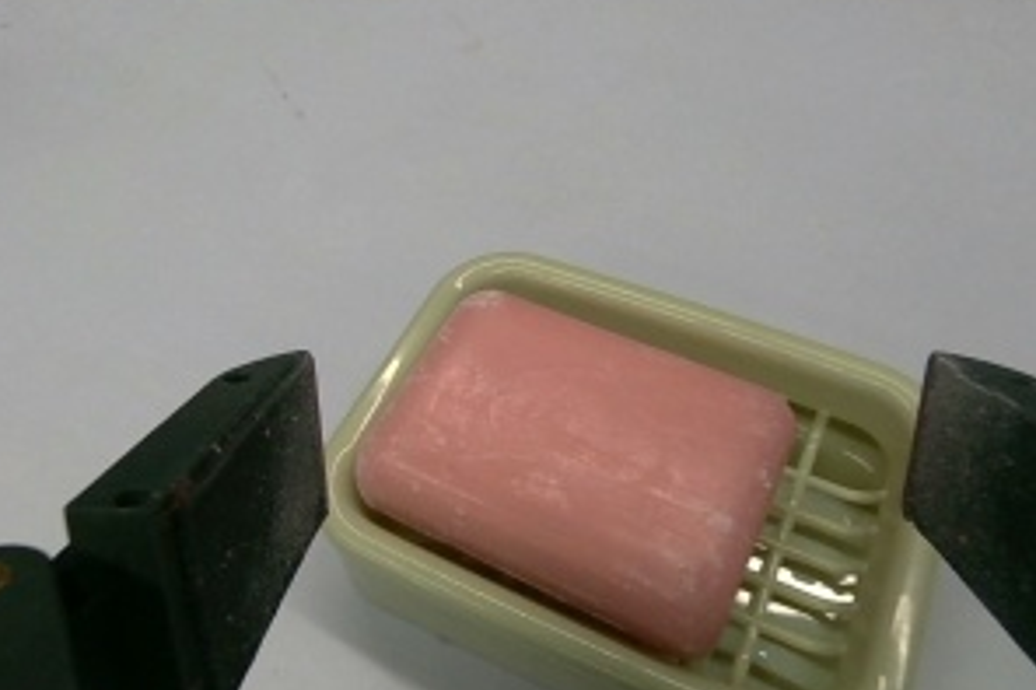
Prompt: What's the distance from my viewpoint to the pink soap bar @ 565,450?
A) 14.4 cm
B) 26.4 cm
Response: A

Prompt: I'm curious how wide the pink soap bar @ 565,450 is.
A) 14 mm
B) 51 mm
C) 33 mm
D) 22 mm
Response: B

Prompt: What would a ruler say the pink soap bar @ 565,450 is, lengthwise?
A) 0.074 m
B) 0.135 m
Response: A

